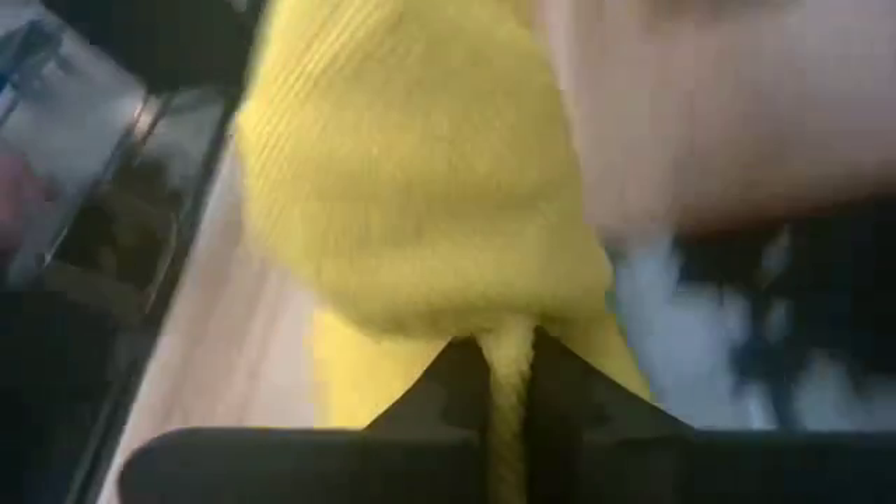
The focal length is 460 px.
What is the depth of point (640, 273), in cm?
13.2
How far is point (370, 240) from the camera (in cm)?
8.4
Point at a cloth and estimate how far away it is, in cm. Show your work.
Location: (415, 186)
Opposite edges: (301, 280), (580, 196)
Apparent size = sqrt((580 - 301)**2 + (280 - 196)**2) = 291 px
Actual size ~ 5.6 cm
Distance from the camera = focal length * actual size / apparent size = 460 * 5.6 / 291 = 8.9 cm
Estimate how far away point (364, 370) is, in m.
0.092
